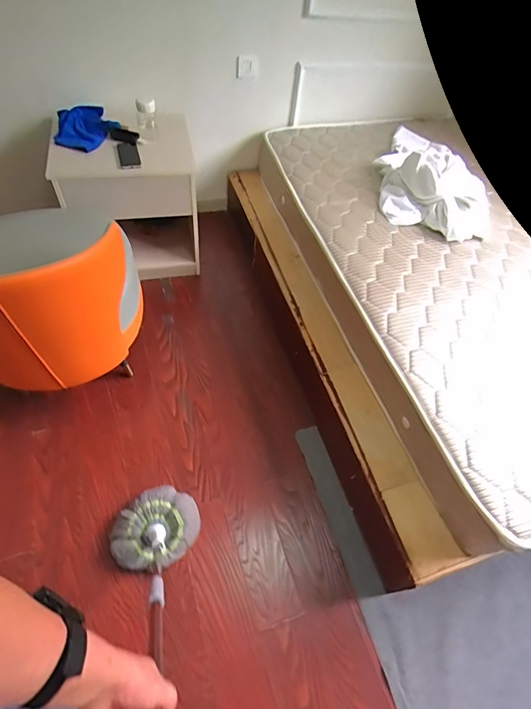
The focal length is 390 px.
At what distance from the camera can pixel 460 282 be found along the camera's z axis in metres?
1.407

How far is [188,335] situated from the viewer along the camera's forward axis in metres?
1.771

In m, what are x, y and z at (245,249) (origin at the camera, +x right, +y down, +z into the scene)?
(-0.093, -0.492, 1.857)

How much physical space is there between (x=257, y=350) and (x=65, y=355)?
765mm

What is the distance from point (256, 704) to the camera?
1.068 meters

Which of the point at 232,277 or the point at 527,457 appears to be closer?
the point at 527,457

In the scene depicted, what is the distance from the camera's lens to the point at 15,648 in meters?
0.341

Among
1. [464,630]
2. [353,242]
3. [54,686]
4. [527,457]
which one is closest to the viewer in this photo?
[54,686]

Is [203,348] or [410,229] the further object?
[203,348]

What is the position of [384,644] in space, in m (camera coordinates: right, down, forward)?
(0.355, 0.867, 1.179)

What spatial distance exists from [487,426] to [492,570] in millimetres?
528

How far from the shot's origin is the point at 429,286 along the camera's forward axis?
4.569 ft

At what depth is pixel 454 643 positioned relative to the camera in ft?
3.804

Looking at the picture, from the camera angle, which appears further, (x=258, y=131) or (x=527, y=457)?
(x=258, y=131)

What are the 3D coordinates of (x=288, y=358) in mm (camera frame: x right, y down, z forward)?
(95, 19, 1670)

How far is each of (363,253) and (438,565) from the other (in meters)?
1.044

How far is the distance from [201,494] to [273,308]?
85.3 centimetres

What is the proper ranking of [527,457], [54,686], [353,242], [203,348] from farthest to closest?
[203,348], [353,242], [527,457], [54,686]

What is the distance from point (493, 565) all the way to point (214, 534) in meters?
0.904

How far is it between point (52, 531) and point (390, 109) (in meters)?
2.220

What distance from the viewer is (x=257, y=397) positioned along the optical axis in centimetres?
161.8

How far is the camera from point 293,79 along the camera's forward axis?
1655mm

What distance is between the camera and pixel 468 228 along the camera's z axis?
1.509m
